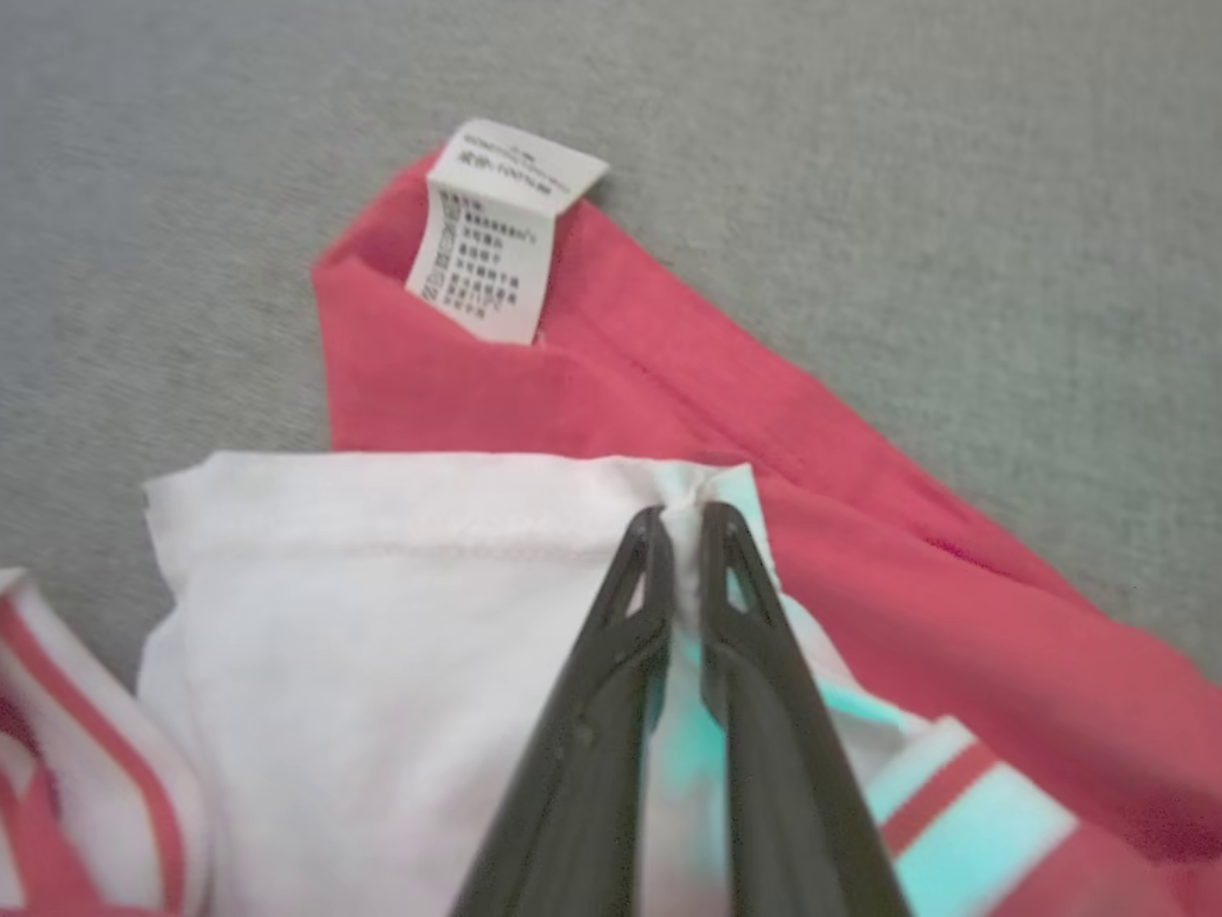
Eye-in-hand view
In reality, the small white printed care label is 1.0 inches wide.
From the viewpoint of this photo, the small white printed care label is 5.0 inches away.
